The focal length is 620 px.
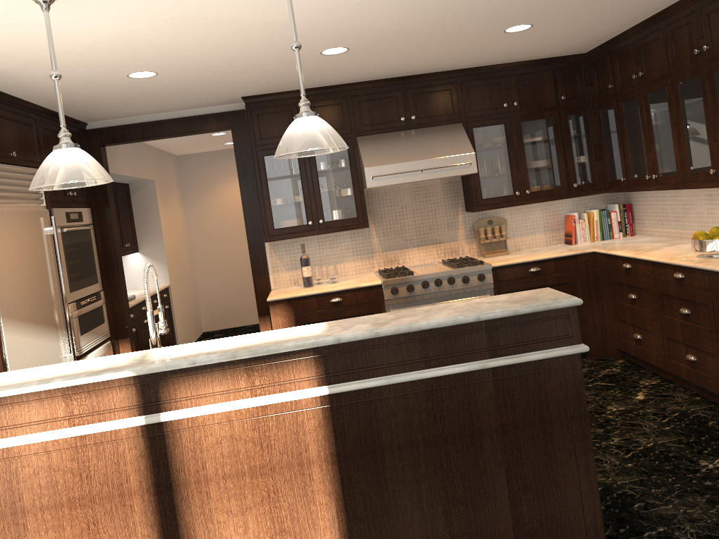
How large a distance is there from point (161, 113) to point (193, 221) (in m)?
3.74

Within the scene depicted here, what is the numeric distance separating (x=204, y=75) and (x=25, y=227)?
154cm

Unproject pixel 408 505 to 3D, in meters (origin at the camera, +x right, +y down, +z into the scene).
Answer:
(0.19, 0.90, 2.48)

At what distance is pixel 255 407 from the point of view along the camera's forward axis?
2.39m

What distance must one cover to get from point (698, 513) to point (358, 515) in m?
1.56

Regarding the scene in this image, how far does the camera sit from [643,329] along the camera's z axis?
468cm

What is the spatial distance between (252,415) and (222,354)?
259 millimetres

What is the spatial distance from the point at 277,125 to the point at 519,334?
11.2 ft

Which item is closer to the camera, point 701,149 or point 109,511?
point 109,511

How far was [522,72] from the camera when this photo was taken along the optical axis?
17.5 feet

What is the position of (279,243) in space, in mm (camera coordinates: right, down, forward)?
(-720, -241, 5625)

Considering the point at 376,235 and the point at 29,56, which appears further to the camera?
the point at 376,235

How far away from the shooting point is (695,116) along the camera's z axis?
4.06 m

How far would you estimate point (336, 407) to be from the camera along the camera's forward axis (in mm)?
2423

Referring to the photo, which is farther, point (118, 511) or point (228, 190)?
point (228, 190)

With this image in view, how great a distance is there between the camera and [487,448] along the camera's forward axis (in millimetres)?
2486

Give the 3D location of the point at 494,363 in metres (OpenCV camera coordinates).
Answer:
(0.52, 0.36, 2.43)

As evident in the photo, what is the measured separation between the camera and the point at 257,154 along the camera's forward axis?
5238mm

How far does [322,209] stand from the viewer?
5325mm

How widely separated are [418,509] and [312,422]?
0.53 metres

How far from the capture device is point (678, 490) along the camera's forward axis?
3.08m

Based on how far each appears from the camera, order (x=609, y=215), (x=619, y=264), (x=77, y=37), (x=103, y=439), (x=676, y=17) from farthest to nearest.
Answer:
(x=609, y=215)
(x=619, y=264)
(x=676, y=17)
(x=77, y=37)
(x=103, y=439)

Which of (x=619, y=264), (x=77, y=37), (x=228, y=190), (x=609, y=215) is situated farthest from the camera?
(x=228, y=190)
